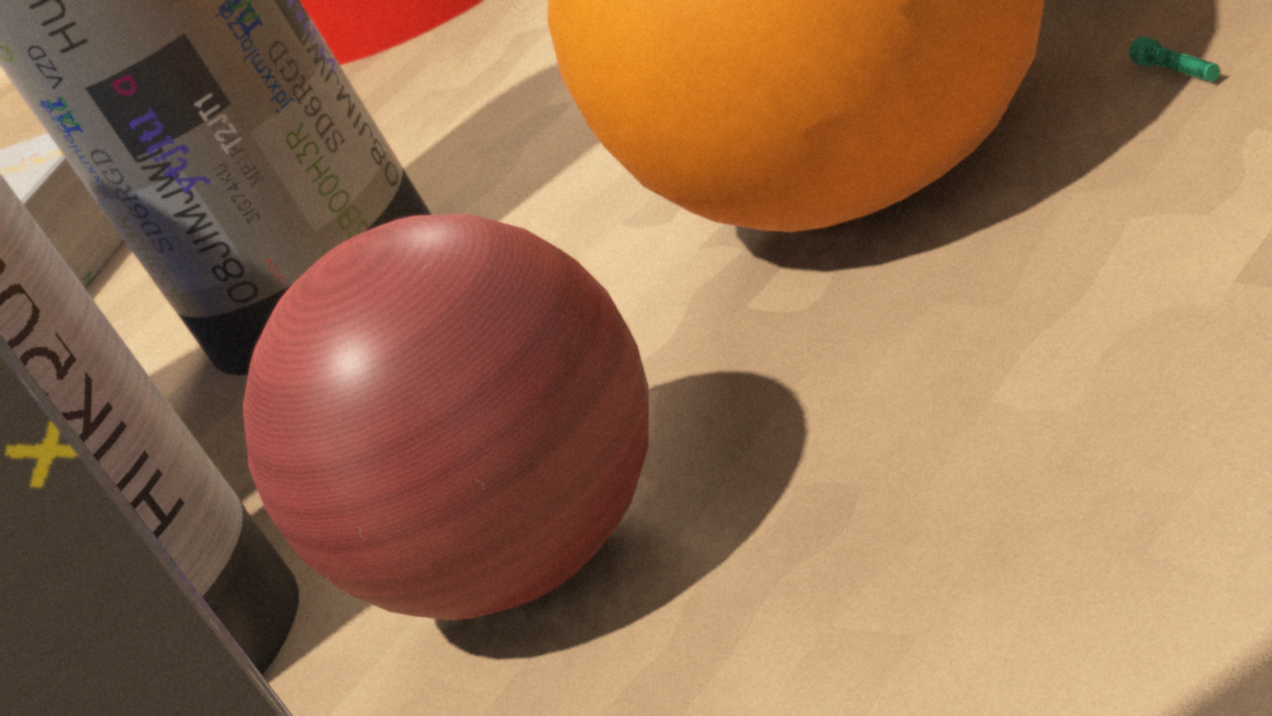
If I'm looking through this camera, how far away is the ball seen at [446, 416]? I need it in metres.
I'd estimate 0.264 m.
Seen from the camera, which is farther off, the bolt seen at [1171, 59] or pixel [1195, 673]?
The bolt seen at [1171, 59] is the farther one.
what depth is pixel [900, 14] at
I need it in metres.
The depth is 0.299 m.
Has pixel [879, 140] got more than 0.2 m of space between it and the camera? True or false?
True.
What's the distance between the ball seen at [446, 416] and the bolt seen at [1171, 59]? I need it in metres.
~0.139 m
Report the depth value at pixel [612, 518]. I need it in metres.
Roughly 0.284 m from the viewpoint.
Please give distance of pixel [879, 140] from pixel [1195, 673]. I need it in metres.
That's roughly 0.109 m.
